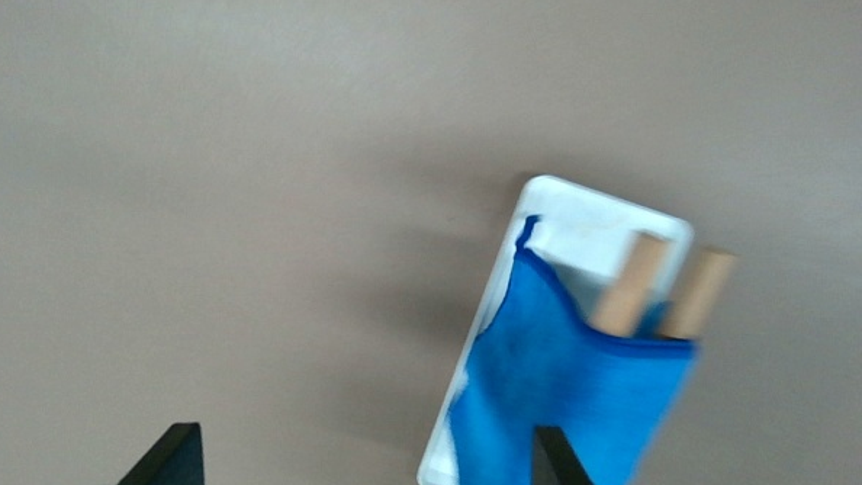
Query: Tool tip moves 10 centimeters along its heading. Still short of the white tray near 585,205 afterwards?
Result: Yes.
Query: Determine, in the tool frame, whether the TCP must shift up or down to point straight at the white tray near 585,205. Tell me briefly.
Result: Move the gripper up.
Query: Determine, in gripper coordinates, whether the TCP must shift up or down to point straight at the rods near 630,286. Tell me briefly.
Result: Move the gripper up.
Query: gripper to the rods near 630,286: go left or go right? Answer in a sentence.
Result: To line up with the rods near 630,286, the gripper must shift right.
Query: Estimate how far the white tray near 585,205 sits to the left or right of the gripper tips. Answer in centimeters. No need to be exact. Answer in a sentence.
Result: The horizontal offset in the image from the tool tip to the white tray near 585,205 is 13 centimeters right.
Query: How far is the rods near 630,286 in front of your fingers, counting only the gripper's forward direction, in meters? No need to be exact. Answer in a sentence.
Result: In the gripper's forward direction, the gap from the tips to the rods near 630,286 measures 0.08 meters.
